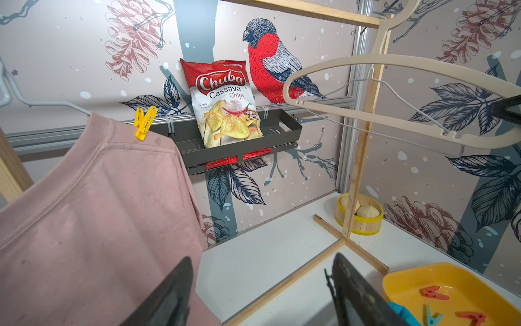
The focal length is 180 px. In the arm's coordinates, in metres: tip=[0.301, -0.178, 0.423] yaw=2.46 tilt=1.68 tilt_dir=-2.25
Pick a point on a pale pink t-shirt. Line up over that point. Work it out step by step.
Pale pink t-shirt: at (98, 231)
Where the gripper would land: below the picture
Error right in the picture ≈ -0.173 m
Error up in the picture ≈ 0.084 m
Picture right, in the arm's axes = (cos(yaw), sin(yaw)) = (cos(2.46), sin(2.46)) = (-0.777, 0.630)
Picture up, in the arm's axes = (-sin(yaw), cos(yaw)) = (-0.630, -0.777)
Move = error right × picture right + error up × picture up = -0.173 × (-0.777, 0.630) + 0.084 × (-0.630, -0.777) = (0.082, -0.174) m
Target = tip + move = (0.301, -0.178) + (0.082, -0.174) = (0.383, -0.352) m
Distance to move = √(0.082² + (-0.174)²) = 0.192 m
Lined up to begin with (within 0.02 m)? 0.192 ≥ 0.02, so no
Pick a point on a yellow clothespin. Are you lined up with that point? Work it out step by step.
Yellow clothespin: at (142, 121)
Where the gripper would land: below the picture
Error right in the picture ≈ -0.171 m
Error up in the picture ≈ 0.197 m
Picture right, in the arm's axes = (cos(yaw), sin(yaw)) = (cos(2.46), sin(2.46)) = (-0.777, 0.630)
Picture up, in the arm's axes = (-sin(yaw), cos(yaw)) = (-0.630, -0.777)
Move = error right × picture right + error up × picture up = -0.171 × (-0.777, 0.630) + 0.197 × (-0.630, -0.777) = (0.009, -0.261) m
Target = tip + move = (0.301, -0.178) + (0.009, -0.261) = (0.310, -0.439) m
Distance to move = √(0.009² + (-0.261)²) = 0.261 m
Lined up (within 0.02 m)? 0.261 ≥ 0.02, so no
